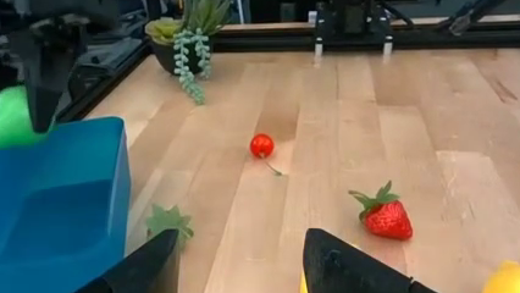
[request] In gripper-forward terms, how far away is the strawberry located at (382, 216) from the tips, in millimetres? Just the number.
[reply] 174
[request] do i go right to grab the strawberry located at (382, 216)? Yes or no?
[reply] yes
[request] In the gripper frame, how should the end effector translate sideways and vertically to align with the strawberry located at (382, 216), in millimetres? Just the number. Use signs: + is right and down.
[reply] (121, 73)
